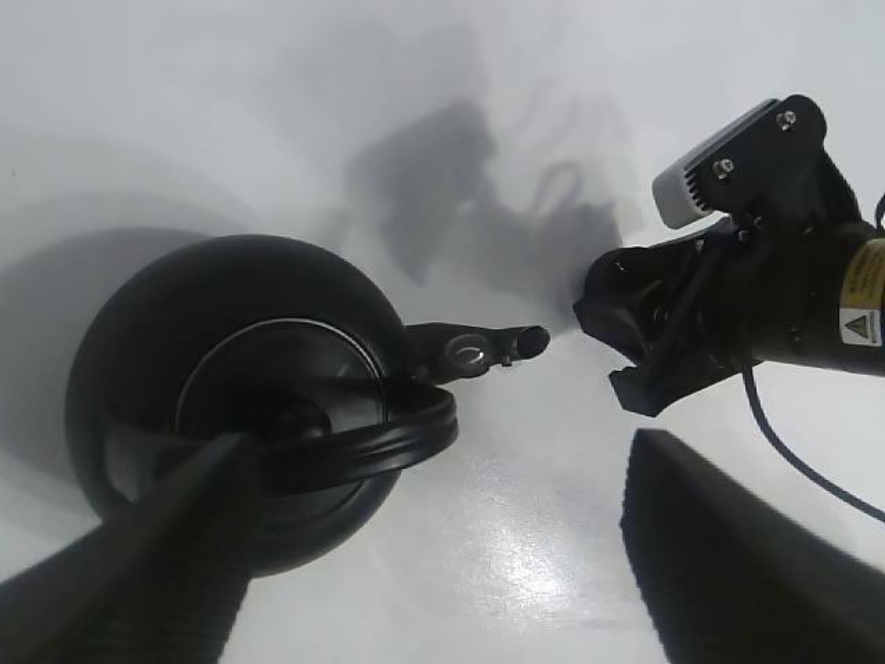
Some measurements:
Input: how far do the fingers have to go forward to get to the kettle at pixel (228, 386)
Use a full sentence.
Output: The along-axis distance from the fingertips to the kettle at pixel (228, 386) works out to 10.2 cm.
Input: Figure out whether the kettle at pixel (228, 386) lies left or right of the hand. Use a full sentence.
Output: Relative to my fingers, the kettle at pixel (228, 386) is on my left.
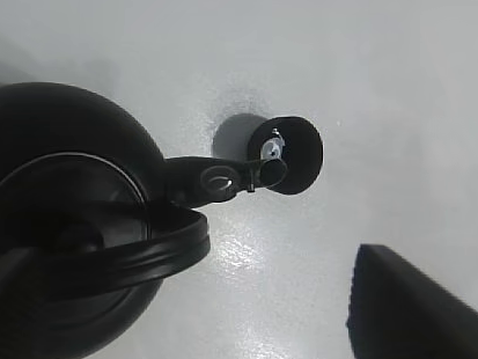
Input: how far do the fingers have to go forward to get to the kettle at pixel (13, 220)
Use a full sentence.
Output: The along-axis distance from the fingertips to the kettle at pixel (13, 220) works out to 9.2 cm.
Input: Figure out whether the kettle at pixel (13, 220) lies left or right of the hand. Use a full sentence.
Output: Relative to my fingers, the kettle at pixel (13, 220) is on my left.
